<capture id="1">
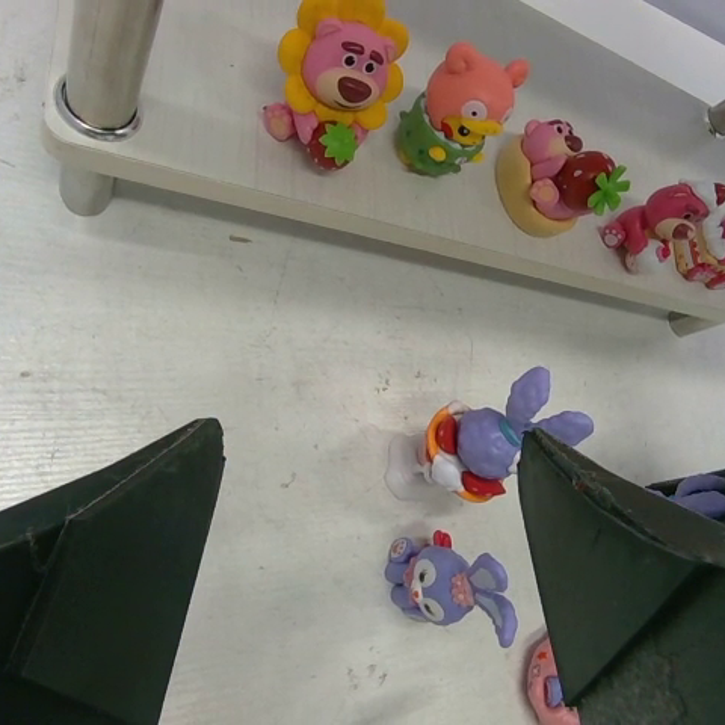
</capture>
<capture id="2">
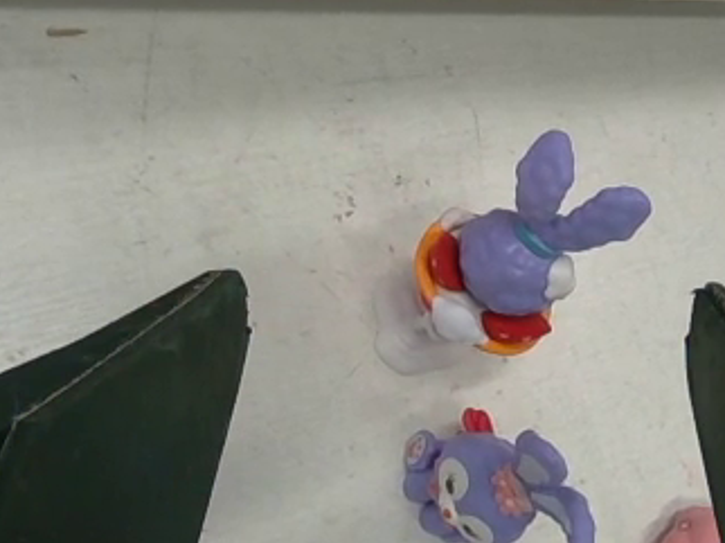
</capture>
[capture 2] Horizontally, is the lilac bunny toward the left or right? Right.
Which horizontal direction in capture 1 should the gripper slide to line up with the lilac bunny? Right.
